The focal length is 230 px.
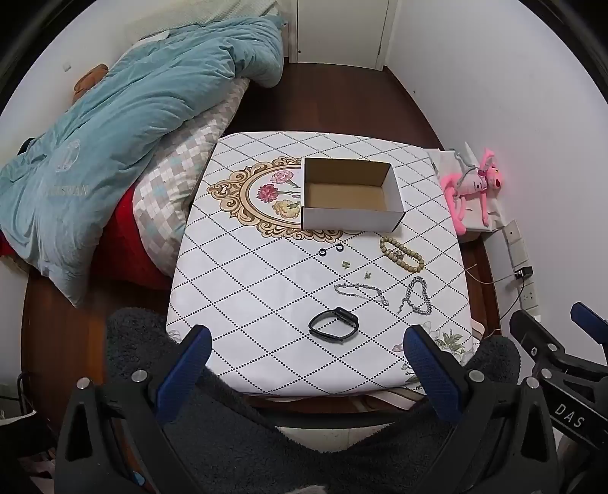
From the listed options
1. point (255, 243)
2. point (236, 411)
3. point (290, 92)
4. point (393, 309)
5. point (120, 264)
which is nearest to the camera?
point (236, 411)

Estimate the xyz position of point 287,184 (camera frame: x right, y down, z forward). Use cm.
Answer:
(-3.9, -15.4, 46.6)

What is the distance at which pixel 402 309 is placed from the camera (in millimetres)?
370

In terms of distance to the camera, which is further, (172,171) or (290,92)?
(290,92)

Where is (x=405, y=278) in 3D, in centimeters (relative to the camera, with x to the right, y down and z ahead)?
(17.7, 3.6, 39.2)

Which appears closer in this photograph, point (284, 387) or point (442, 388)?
point (442, 388)

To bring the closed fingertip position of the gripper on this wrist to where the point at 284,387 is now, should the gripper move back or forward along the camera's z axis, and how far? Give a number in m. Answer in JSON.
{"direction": "forward", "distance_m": 0.187}

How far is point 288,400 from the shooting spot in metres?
0.342

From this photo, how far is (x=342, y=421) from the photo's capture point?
0.327m

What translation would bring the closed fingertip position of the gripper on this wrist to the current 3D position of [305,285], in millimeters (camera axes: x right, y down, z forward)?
(-2, 10, 252)

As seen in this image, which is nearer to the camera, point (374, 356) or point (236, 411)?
point (236, 411)

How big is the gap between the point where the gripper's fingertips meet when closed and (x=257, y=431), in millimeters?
244

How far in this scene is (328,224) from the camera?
40.6 centimetres

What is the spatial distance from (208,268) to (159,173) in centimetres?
26.6

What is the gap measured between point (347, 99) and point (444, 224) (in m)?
1.418

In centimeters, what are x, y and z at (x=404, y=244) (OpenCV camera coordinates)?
(18.8, -2.6, 41.8)

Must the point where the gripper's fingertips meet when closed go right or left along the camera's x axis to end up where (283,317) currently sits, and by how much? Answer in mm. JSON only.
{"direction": "left", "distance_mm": 36}

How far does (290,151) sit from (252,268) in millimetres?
298

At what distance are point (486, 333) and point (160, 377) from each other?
1126 mm

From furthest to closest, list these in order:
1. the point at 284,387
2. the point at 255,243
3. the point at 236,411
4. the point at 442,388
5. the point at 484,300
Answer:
the point at 484,300, the point at 255,243, the point at 284,387, the point at 236,411, the point at 442,388

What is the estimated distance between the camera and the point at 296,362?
0.333 metres

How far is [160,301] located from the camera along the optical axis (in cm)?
79.3

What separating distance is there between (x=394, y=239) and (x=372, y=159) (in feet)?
0.725

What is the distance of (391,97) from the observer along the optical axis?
4.748 feet

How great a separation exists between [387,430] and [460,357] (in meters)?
0.188

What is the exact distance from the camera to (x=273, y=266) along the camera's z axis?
0.393 metres

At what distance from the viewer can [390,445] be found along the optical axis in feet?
0.794
